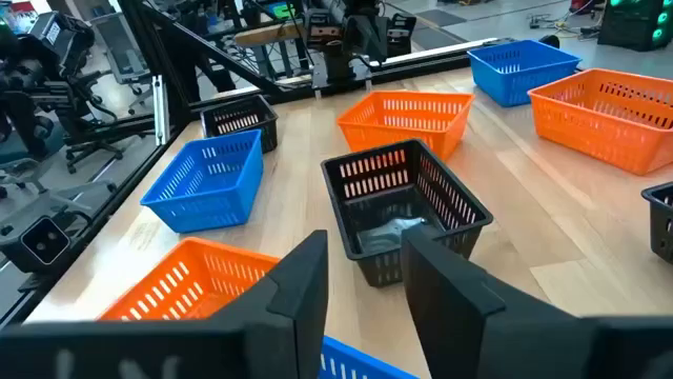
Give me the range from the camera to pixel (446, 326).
I'd say 7.3 centimeters.
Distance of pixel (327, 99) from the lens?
Maybe 72.1 centimeters.
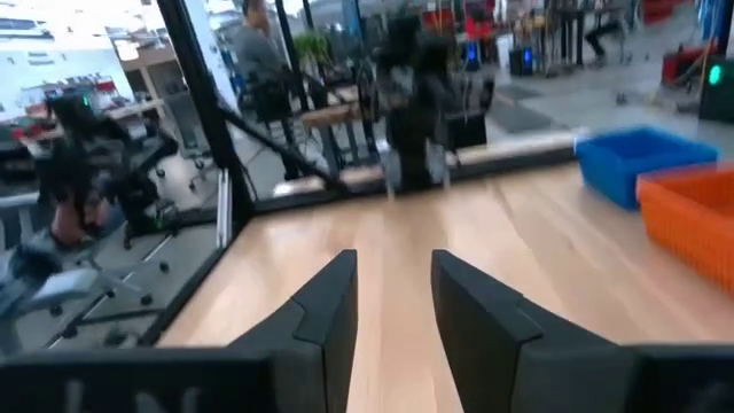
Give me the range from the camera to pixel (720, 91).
I'd say 304.8 centimeters.
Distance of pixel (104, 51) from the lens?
Maybe 337.7 centimeters.
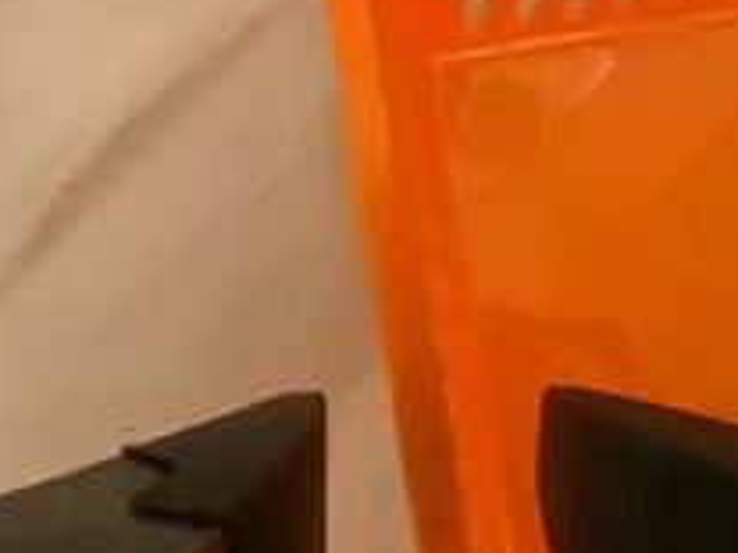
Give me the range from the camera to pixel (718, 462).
I'd say 7.7 centimeters.
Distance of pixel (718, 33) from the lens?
Maybe 17.7 centimeters.
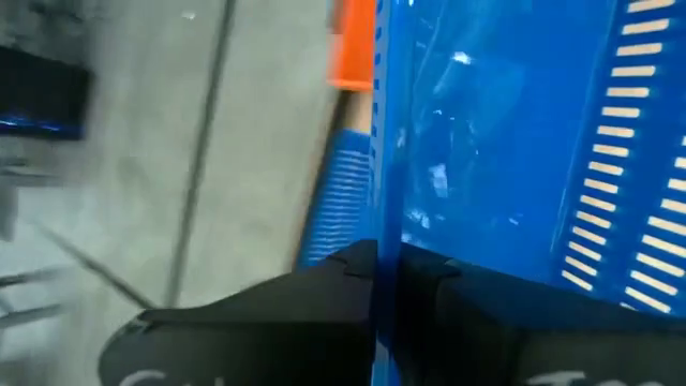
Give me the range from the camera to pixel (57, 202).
I'd say 263.3 centimeters.
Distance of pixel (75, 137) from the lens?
Maybe 244.4 centimeters.
